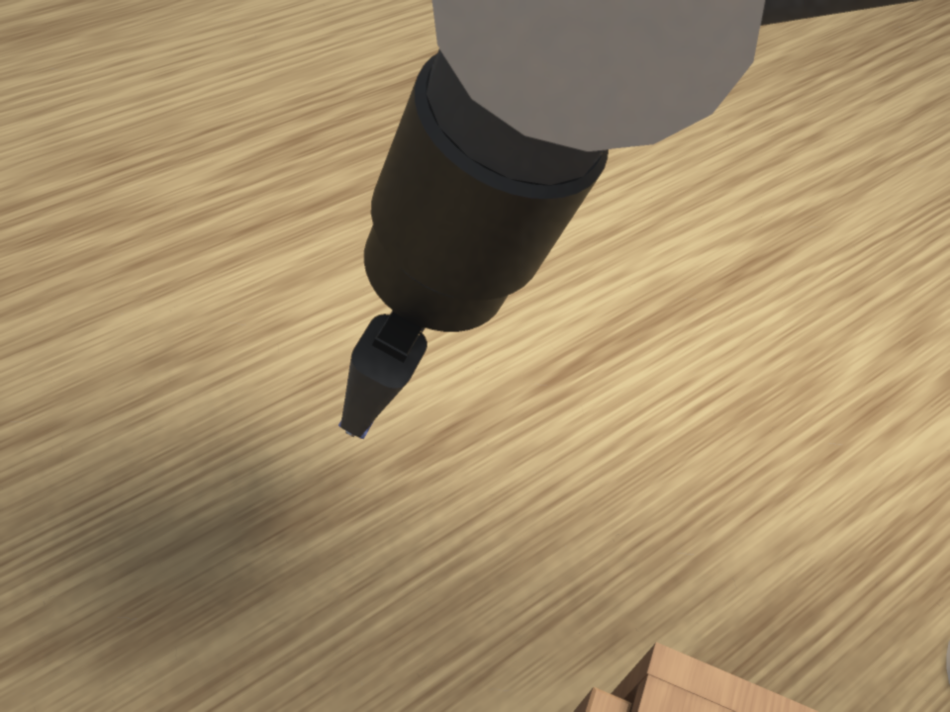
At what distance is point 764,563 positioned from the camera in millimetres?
622

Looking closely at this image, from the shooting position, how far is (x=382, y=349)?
367mm

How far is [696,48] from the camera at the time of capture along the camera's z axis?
235mm

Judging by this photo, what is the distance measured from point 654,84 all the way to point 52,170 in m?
0.614

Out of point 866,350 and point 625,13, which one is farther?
point 866,350

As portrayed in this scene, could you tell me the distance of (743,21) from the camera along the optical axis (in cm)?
22.7

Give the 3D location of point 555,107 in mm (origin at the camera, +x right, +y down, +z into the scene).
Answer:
(22, -67, 257)

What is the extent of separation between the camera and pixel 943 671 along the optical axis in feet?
1.954

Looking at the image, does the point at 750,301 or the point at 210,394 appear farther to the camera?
the point at 750,301

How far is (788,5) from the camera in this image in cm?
23.9

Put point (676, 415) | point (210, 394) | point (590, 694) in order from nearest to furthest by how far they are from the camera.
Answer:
point (590, 694), point (210, 394), point (676, 415)

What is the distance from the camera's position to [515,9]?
0.775ft

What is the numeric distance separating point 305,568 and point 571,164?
361 millimetres

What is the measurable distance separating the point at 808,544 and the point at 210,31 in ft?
2.143

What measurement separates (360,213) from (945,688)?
52.0cm

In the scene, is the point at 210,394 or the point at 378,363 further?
the point at 210,394

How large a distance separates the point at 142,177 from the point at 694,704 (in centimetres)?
61.5

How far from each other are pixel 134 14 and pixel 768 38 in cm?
60.9

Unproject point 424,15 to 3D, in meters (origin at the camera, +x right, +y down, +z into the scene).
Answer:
(-0.048, -0.323, 0.906)

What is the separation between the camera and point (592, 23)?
0.235 metres

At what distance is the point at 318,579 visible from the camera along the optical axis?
57.4cm

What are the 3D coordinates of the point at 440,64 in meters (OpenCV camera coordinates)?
(-0.011, -0.090, 0.294)

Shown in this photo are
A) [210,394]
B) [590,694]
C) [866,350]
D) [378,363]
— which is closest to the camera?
[590,694]
